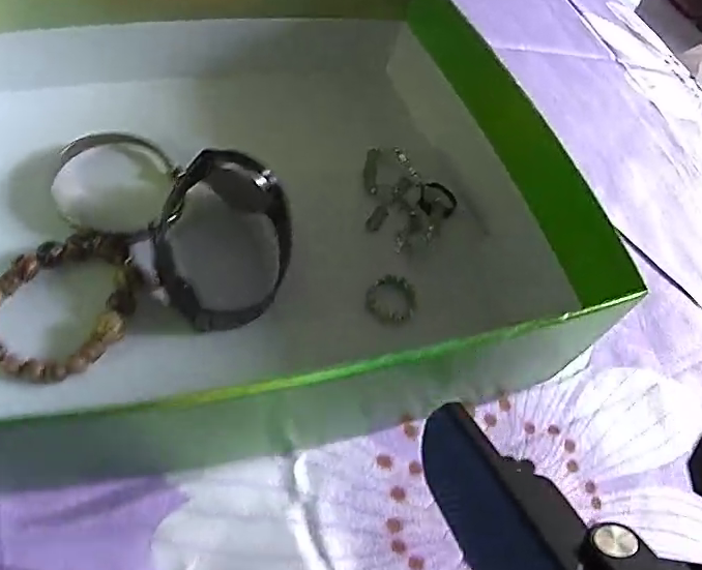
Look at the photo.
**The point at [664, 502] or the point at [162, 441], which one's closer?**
the point at [162, 441]

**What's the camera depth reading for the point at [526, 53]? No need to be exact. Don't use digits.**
four hundred thirty-seven millimetres

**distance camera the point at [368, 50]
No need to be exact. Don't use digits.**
three hundred forty-three millimetres

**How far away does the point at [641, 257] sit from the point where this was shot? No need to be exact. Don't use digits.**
three hundred fifty millimetres

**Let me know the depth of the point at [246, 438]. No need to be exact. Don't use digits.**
one hundred ninety millimetres

